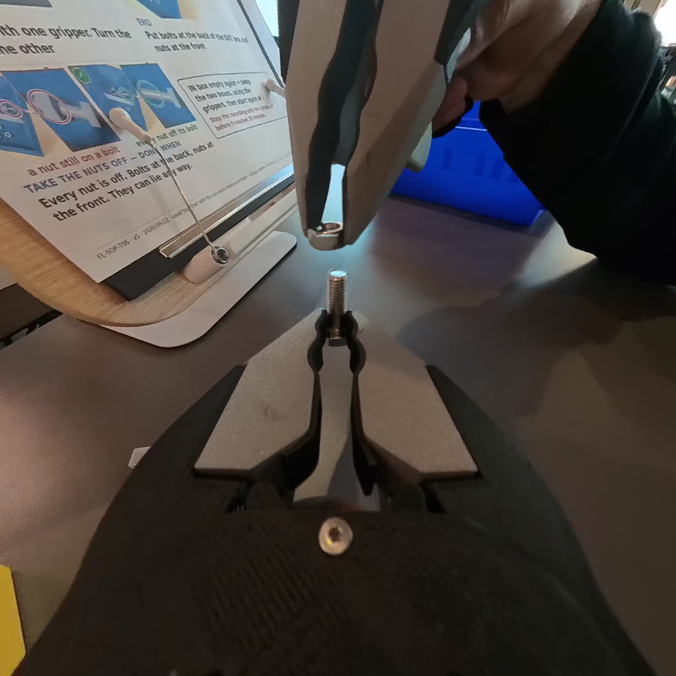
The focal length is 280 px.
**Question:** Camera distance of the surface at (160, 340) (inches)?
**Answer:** 10.1 in

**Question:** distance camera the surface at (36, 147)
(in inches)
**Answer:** 5.3 in

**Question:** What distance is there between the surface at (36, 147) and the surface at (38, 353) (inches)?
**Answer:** 8.0 in

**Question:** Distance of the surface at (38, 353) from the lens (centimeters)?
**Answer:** 25.5 cm

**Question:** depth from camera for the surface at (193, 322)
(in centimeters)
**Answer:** 27.2 cm

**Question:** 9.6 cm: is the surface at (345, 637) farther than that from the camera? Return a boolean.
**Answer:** False

